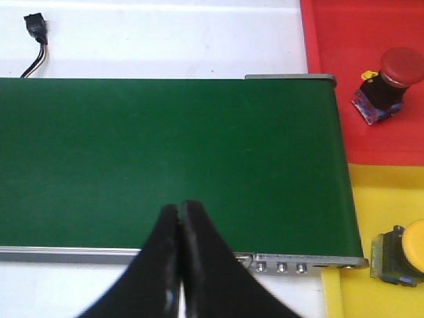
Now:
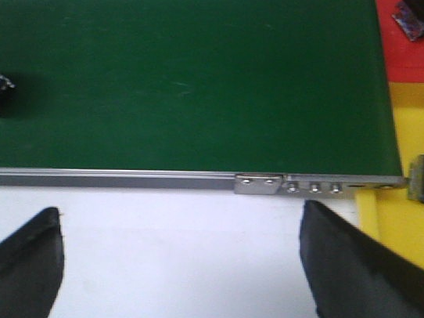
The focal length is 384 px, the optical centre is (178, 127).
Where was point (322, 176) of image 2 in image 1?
[288, 257]
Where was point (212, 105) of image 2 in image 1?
[186, 184]
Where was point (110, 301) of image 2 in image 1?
out of view
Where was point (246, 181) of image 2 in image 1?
hidden
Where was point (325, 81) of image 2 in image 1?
[289, 164]
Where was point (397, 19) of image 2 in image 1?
[355, 104]
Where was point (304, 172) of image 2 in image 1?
[271, 252]
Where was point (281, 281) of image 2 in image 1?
out of view
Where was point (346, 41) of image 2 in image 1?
[307, 128]
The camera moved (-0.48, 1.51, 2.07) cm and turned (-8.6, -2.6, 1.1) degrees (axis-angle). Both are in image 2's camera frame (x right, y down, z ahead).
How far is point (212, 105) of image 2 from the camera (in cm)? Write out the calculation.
Same point in image 1: (186, 184)
Lens distortion: small
Corrected for the turn = (186, 184) rotated by (8.6, 2.6, -1.1) degrees = (204, 126)
Shift in y = 126 - 105 = 21 px
Pixels from centre = 126 - 127 = -1 px
Depth = (focal length * move down - pixels from centre * move ahead) / shift = (384 * 1.51 - (-1) * 2.07) / 21 = (579.84 - (-2.07)) / 21 = 581.91 / 21 = 27.7 cm
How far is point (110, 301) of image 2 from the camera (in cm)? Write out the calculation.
Same point in image 1: out of view, so can't triangulate
Estimated depth: about 31.5 cm
